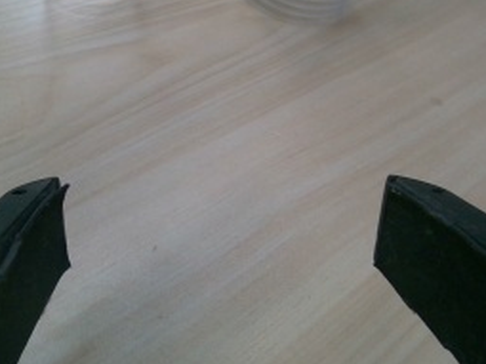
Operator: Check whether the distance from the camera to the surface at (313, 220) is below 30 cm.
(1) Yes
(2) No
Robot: 1
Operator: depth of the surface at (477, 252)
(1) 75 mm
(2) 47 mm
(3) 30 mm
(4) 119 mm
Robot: 1
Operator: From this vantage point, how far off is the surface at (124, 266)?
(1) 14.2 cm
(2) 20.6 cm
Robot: 1
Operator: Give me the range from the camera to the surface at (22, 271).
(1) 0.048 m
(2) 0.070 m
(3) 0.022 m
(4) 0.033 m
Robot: 2
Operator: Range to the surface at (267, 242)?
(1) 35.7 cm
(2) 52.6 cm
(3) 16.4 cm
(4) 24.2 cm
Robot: 3
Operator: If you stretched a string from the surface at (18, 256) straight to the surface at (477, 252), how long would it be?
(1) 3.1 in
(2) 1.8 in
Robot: 1
